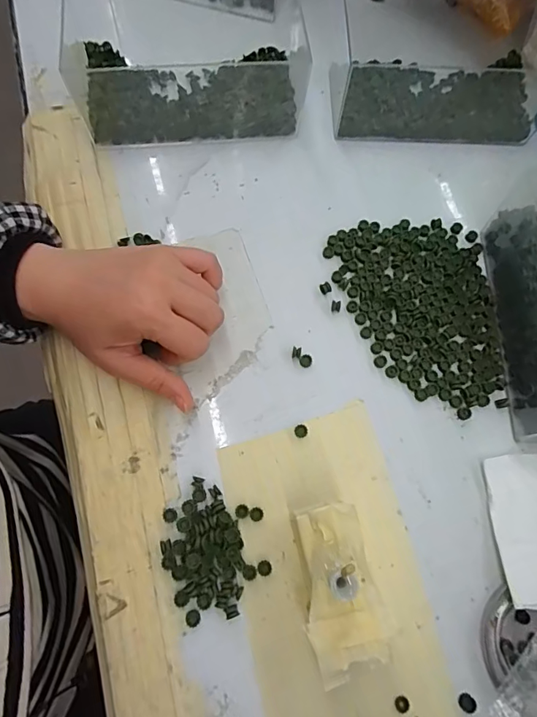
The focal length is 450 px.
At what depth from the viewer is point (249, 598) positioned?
0.27 metres

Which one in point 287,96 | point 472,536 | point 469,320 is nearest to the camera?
point 472,536

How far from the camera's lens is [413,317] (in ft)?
1.10

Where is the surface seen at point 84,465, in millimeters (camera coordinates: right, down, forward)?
(-120, 70, 295)

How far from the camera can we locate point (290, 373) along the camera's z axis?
0.32 m

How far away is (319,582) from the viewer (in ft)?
0.82

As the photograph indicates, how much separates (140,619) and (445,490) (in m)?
0.21

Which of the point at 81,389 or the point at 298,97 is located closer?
the point at 81,389

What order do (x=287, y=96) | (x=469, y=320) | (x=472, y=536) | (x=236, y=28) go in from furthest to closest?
(x=236, y=28), (x=287, y=96), (x=469, y=320), (x=472, y=536)

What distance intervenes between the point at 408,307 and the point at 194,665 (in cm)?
27.2

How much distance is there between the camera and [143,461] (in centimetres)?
29.7

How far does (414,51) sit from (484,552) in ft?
1.59

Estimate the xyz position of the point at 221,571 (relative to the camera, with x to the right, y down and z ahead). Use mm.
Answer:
(-29, 130, 274)

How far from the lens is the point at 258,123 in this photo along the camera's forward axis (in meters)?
0.37

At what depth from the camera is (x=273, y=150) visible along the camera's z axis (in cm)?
38.2

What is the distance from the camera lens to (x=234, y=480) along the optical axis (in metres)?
0.30

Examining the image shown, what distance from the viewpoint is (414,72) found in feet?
1.34

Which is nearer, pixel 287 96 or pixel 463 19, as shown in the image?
pixel 287 96

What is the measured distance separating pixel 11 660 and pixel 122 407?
0.480 feet

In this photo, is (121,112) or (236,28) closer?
(121,112)

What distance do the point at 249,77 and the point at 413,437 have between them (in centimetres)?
32.1

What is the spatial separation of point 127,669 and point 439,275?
13.11 inches

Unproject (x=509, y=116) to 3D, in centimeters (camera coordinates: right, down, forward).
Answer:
(20.6, -20.7, 38.6)
